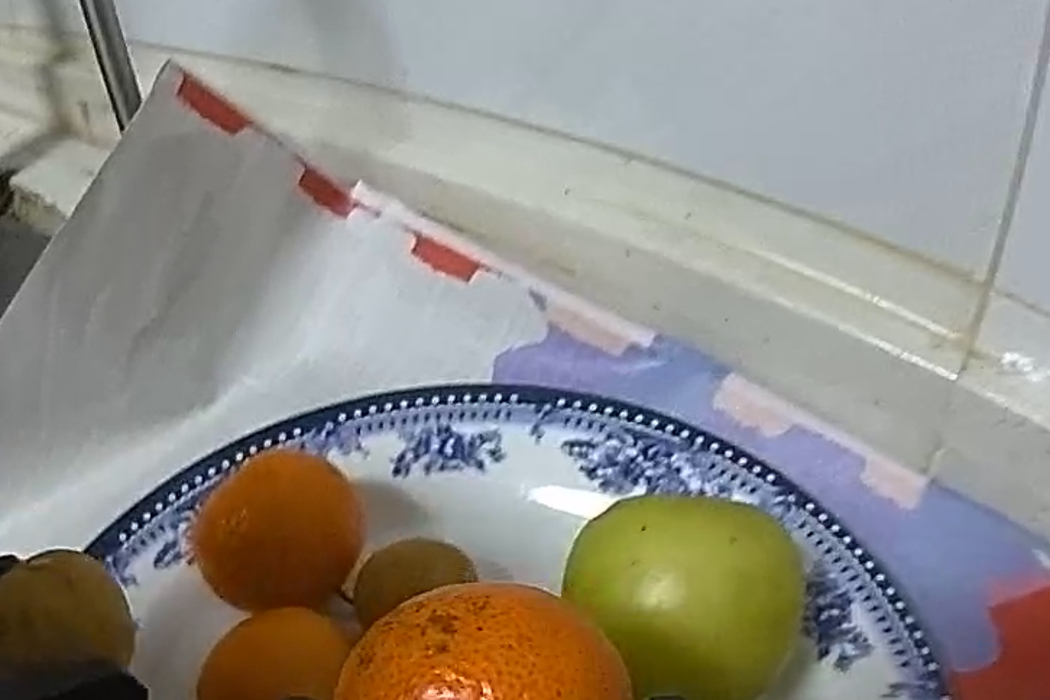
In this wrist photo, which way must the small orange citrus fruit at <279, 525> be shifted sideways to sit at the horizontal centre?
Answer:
Right.
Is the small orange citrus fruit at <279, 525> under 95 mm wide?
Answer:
Yes.
